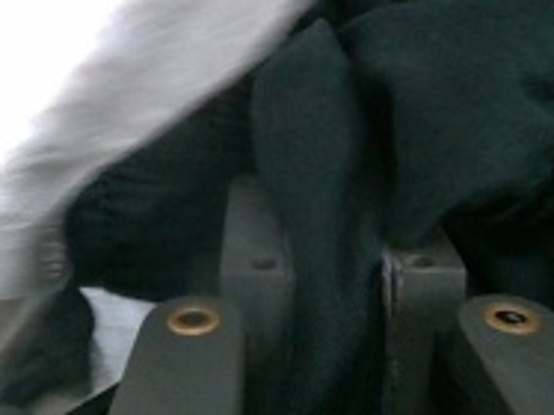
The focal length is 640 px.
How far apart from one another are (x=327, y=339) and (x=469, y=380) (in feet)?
0.061

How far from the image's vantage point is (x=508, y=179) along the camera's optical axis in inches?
3.30

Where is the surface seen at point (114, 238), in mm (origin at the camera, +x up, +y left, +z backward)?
(-5, 25, -98)

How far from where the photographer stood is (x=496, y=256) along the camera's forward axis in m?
0.097

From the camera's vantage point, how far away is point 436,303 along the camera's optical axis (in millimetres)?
80

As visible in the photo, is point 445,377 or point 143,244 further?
point 143,244

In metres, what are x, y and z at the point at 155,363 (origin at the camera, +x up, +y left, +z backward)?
(-0.016, 0.012, -0.066)

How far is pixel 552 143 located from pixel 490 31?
0.058 ft

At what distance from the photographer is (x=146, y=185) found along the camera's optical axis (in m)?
0.097

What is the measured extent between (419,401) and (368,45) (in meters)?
0.048

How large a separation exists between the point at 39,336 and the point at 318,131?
0.050 meters

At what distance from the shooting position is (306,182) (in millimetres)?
85

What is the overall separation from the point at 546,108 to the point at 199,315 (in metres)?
0.053

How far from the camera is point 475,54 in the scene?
0.285 feet

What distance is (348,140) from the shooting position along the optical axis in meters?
0.085

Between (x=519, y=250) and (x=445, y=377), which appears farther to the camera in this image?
(x=519, y=250)

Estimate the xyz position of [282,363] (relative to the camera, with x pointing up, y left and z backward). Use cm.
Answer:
(-2.0, -0.1, -8.3)

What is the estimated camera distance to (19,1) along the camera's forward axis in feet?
0.543

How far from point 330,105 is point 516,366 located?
0.040m

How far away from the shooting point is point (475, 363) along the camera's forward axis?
67mm
